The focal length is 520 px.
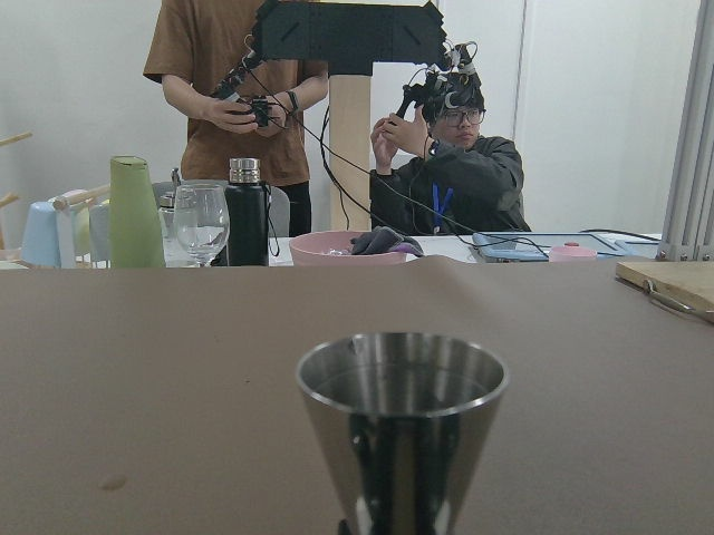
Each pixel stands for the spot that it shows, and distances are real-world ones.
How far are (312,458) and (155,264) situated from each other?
1.699ft

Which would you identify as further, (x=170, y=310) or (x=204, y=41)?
(x=204, y=41)

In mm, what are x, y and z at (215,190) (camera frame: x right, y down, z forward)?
(-196, -111, 716)

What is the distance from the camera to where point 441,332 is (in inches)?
18.03

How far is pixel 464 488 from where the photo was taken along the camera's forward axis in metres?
0.128

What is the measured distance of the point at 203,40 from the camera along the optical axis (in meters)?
1.484

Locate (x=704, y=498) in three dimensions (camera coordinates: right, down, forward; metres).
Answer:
(0.171, 0.113, 0.254)

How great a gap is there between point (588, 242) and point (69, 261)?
104.1 cm

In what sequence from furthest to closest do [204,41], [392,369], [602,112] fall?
[602,112] > [204,41] > [392,369]

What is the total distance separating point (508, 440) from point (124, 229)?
0.572 metres

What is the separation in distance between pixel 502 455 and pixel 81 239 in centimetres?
73.0

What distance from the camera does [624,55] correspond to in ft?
8.415

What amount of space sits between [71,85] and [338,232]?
6.474ft

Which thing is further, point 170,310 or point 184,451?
point 170,310

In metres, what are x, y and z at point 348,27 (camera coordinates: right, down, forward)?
(-0.020, -0.540, 1.150)

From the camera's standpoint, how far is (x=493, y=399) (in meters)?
0.120

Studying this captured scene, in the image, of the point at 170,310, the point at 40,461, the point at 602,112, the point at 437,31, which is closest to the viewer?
the point at 40,461

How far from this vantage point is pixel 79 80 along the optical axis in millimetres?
2278

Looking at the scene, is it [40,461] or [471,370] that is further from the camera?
[40,461]

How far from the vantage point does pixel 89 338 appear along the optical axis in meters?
0.438

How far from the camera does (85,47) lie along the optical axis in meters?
2.245

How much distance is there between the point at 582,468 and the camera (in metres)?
0.277

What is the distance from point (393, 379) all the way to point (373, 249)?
649mm
